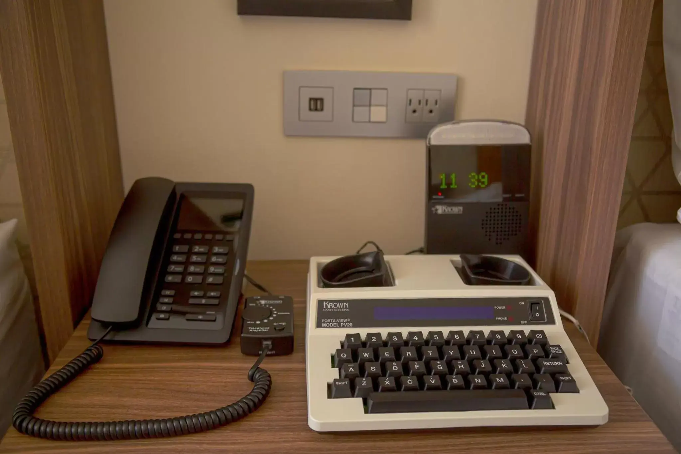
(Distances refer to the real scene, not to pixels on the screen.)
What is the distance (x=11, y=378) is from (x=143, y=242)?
334 mm

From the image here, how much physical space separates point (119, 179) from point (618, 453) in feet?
2.82

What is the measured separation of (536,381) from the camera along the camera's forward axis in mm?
590

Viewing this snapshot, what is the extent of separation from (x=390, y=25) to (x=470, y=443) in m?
0.68

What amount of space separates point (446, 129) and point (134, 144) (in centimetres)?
55

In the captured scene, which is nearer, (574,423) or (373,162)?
(574,423)

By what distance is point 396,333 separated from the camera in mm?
652

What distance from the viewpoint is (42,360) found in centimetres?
93

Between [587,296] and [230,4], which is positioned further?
[230,4]

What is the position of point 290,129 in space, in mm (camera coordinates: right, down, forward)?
(-89, -176, 947)

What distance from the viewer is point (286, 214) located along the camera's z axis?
1.01 meters

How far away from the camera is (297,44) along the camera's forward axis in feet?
2.99

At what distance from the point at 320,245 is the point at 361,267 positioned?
0.23m

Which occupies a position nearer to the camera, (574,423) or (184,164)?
(574,423)

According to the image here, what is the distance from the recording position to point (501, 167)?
88 cm

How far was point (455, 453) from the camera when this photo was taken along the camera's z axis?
532mm

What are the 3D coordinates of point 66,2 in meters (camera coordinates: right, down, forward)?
(-0.38, -0.31, 0.73)

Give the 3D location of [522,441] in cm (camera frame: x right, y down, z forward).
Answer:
(19, 22, 55)

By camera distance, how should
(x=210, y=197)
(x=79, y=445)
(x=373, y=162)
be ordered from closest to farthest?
(x=79, y=445) → (x=210, y=197) → (x=373, y=162)

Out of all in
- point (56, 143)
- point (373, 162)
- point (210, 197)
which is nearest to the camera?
point (56, 143)

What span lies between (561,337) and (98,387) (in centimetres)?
58

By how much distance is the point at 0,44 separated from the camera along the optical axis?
0.62 m

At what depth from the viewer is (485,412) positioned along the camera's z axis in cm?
56
